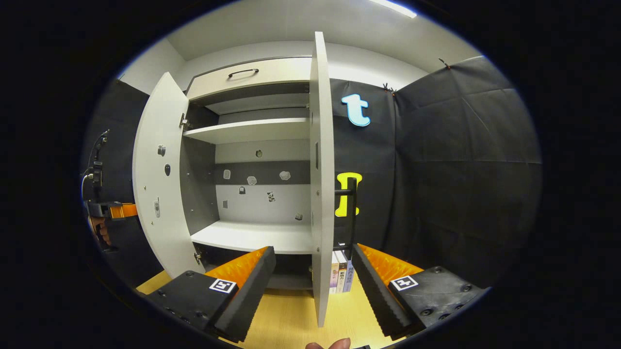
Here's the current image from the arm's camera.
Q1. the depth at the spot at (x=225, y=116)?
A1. about 61.0 centimetres

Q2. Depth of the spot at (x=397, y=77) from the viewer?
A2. about 97.8 centimetres

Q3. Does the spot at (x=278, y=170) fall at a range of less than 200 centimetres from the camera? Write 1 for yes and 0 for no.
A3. 1

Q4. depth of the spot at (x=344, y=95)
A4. about 91.8 centimetres

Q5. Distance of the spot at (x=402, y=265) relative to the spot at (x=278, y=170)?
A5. about 64.6 centimetres

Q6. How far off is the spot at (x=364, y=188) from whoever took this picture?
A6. about 96.3 centimetres

